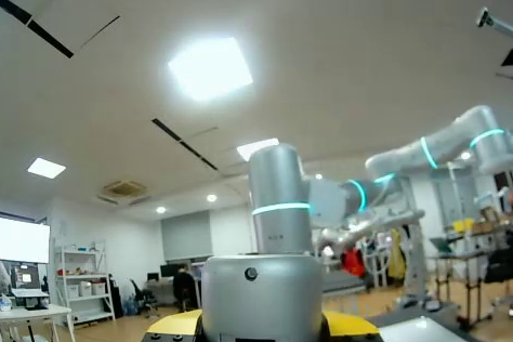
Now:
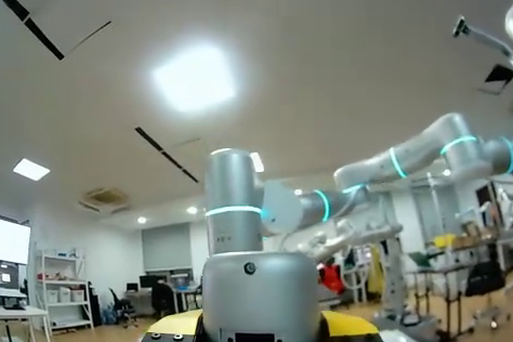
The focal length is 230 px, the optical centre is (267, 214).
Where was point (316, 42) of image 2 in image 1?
[332, 27]
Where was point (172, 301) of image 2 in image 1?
[194, 289]
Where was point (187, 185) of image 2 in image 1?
[207, 173]
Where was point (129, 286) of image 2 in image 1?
[150, 276]
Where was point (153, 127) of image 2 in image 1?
[169, 117]
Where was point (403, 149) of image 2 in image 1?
[433, 140]
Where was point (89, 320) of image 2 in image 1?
[110, 313]
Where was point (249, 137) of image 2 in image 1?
[267, 124]
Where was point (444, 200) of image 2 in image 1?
[462, 184]
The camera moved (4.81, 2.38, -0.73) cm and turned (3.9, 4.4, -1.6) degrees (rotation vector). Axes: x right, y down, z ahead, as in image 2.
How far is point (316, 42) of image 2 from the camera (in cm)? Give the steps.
Same point in image 1: (332, 27)
Lens distortion: too large to triangulate
Estimated depth ≈ 148.2 cm
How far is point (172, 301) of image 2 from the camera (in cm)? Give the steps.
Same point in image 1: (194, 289)
Lens distortion: too large to triangulate
Estimated depth ≈ 446.9 cm
